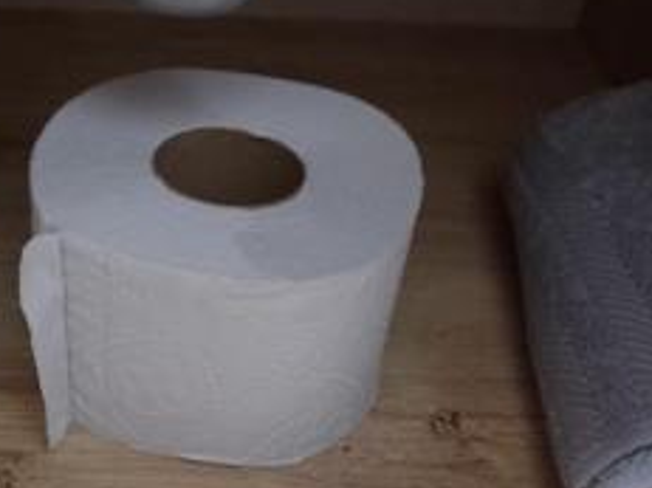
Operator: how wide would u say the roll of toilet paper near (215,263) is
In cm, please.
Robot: about 12.6 centimetres
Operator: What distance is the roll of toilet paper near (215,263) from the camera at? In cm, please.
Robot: about 46.2 centimetres
